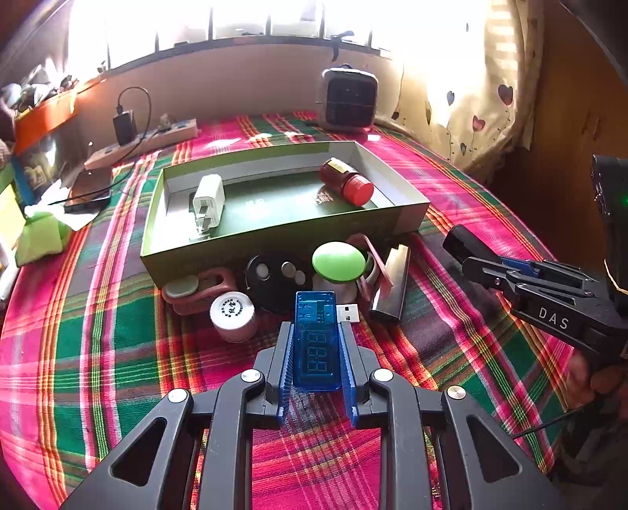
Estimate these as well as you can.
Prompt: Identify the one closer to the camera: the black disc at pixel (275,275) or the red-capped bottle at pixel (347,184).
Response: The black disc is closer.

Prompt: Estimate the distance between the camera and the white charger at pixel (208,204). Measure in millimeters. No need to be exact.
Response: 184 millimeters from the camera.

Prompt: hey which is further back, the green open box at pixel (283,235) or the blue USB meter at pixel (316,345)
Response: Probably the green open box.

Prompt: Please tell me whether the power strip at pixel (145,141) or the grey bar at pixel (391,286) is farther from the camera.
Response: The power strip lies farther out.

